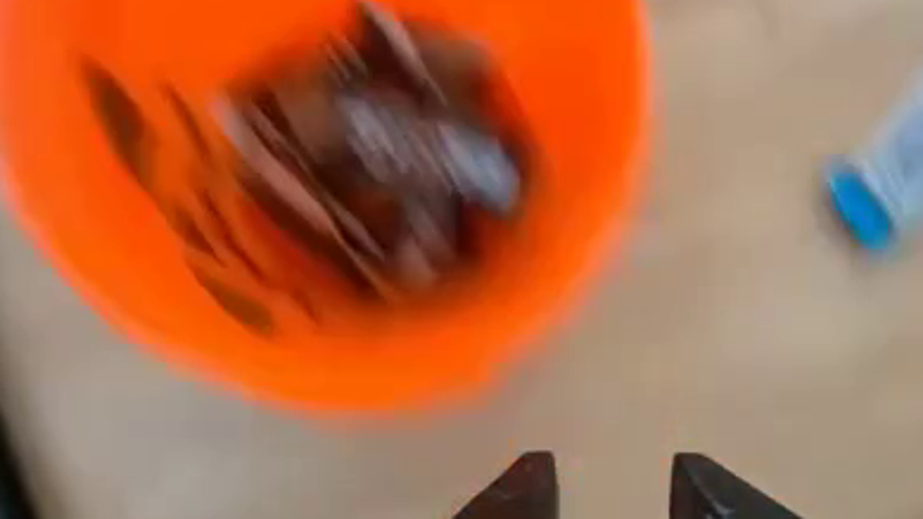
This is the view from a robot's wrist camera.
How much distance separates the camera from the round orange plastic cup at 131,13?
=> 7.9 inches
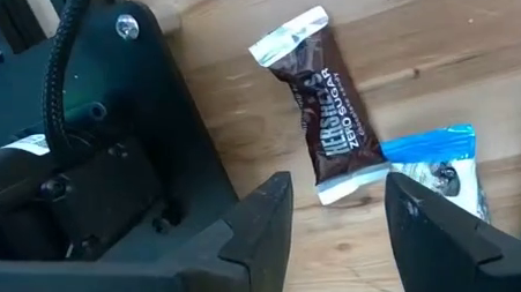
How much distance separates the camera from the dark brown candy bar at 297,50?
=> 5.5 inches
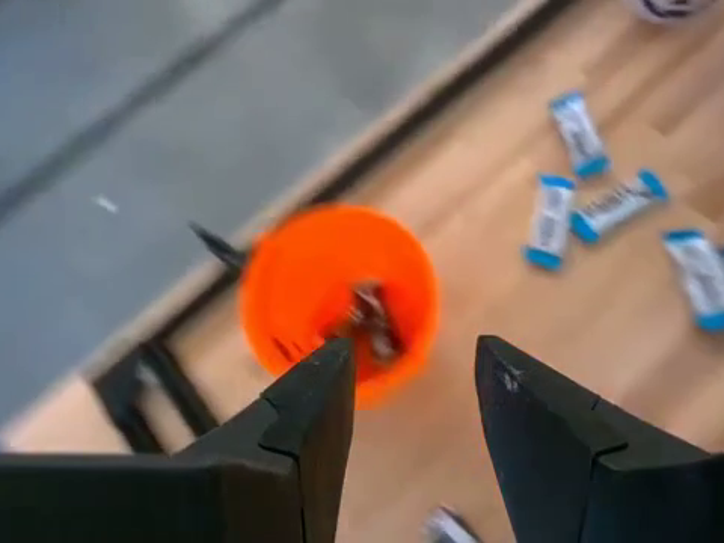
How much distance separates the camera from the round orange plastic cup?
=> 16.3 inches
